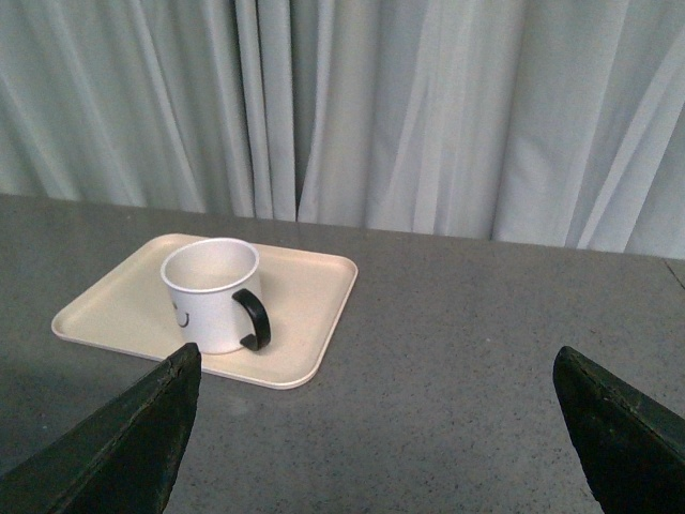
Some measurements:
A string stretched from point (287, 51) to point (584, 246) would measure 49.2 centimeters.
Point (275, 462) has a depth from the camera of 34.0 centimeters.
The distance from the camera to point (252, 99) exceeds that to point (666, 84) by 15.0 centimeters.
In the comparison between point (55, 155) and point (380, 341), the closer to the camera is point (380, 341).
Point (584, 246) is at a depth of 60.6 centimeters.
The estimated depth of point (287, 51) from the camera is 55.5 centimeters.
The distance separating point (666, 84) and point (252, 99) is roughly 49.6 centimeters.
